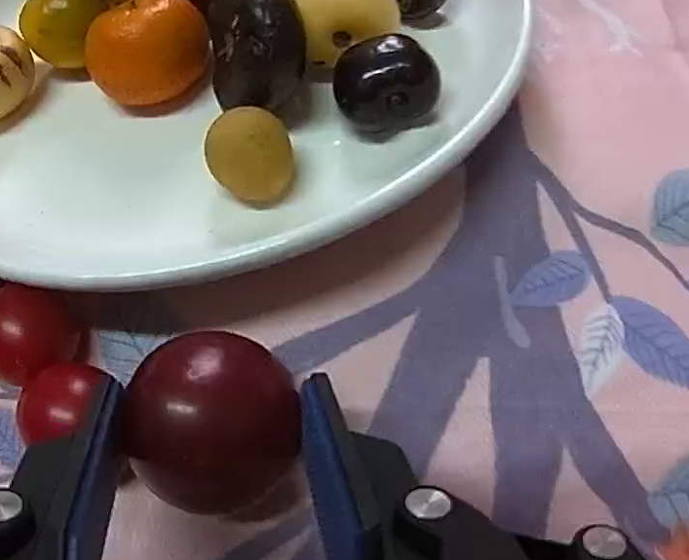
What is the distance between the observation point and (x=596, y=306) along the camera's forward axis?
15.9cm

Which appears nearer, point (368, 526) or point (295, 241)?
point (368, 526)

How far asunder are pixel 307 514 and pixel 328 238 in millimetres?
67

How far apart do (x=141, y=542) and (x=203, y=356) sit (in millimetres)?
56

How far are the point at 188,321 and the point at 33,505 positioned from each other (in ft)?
0.312

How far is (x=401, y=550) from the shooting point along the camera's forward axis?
0.077m

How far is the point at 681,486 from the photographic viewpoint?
0.429 feet

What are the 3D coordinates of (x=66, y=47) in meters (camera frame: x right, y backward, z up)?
(-0.104, -0.200, 0.090)

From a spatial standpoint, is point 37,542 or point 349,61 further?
point 349,61

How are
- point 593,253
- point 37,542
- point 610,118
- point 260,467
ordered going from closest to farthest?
point 37,542
point 260,467
point 593,253
point 610,118

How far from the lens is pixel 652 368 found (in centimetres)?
14.8

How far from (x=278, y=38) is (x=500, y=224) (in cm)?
8.5

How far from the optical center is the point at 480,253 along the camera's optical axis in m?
0.171

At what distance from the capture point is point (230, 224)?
174mm

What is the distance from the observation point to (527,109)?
0.643ft

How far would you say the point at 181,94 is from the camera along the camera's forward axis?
0.679 feet

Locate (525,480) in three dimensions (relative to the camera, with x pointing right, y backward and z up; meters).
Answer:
(0.046, -0.138, -0.049)

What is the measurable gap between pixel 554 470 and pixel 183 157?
0.148 meters

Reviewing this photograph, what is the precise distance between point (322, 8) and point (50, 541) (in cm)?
17.1

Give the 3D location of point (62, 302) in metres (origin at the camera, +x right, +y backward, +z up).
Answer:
(-0.075, -0.148, -0.007)

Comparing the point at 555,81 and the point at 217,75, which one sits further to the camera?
the point at 555,81

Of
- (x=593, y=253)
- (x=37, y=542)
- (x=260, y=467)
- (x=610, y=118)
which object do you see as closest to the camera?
(x=37, y=542)

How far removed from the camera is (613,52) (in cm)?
20.6
